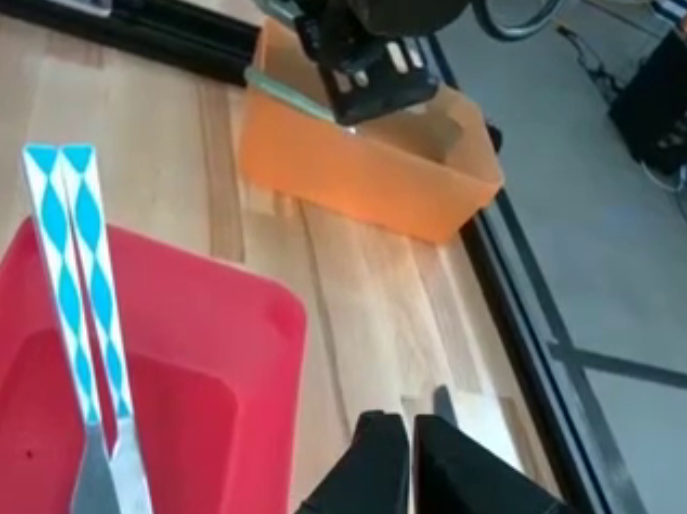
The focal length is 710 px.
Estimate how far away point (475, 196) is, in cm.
49.6
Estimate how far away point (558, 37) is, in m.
3.99
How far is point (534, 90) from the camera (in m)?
3.30
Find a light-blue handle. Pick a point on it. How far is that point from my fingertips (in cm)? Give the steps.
Where the fingertips would meet: pixel (424, 451), depth ~ 10.9 cm
Light-blue handle: pixel (40, 155), depth ~ 29.0 cm
Ahead = object depth - fingertip depth = 29.0 - 10.9 = 18.1 cm
Right of the fingertips ~ -14.1 cm
Down from the fingertips ~ -9.1 cm
Total distance = sqrt(ahead**2 + right**2 + down**2) = sqrt(18.1**2 + (-14.1)**2 + (-9.1)**2) = 24.7 cm
